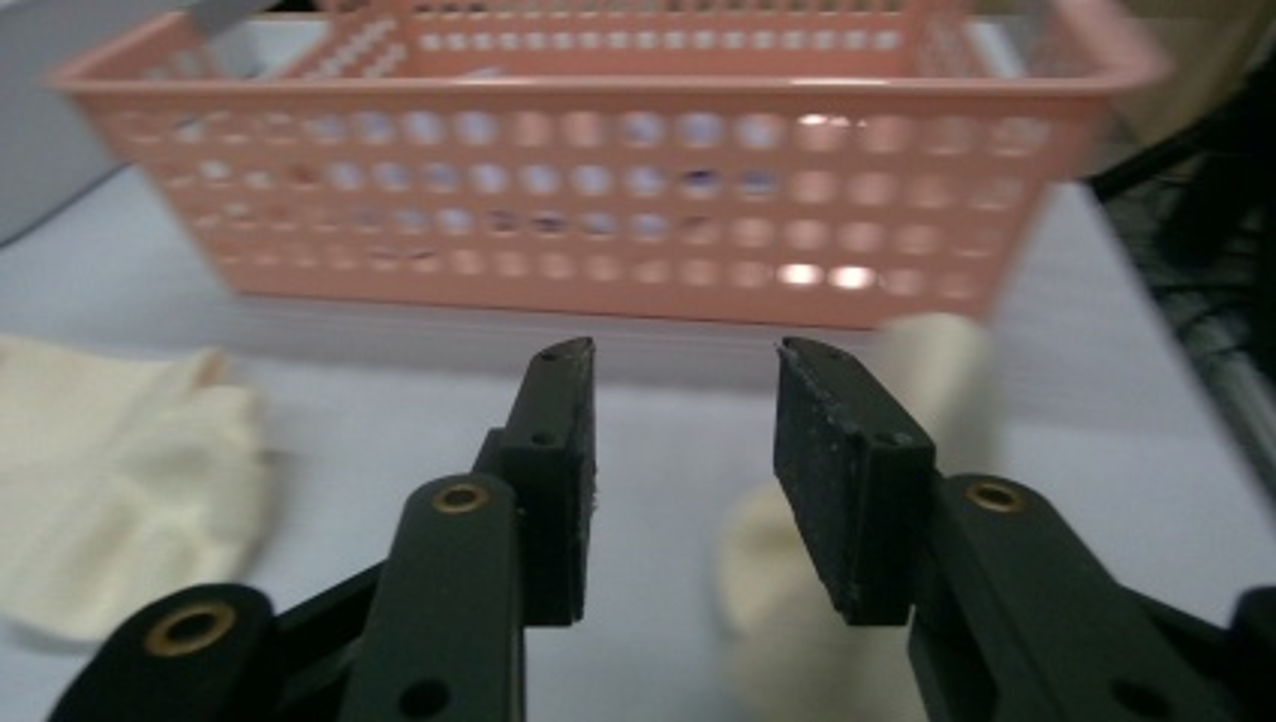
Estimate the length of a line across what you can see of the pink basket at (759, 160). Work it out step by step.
Real span ≈ 26.5 cm
Edges: (139, 163), (1075, 163)
Span in pixels = 1075 − 139 = 936 px
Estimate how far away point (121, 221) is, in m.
0.290
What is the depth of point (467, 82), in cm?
16.4
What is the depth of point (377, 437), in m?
0.191
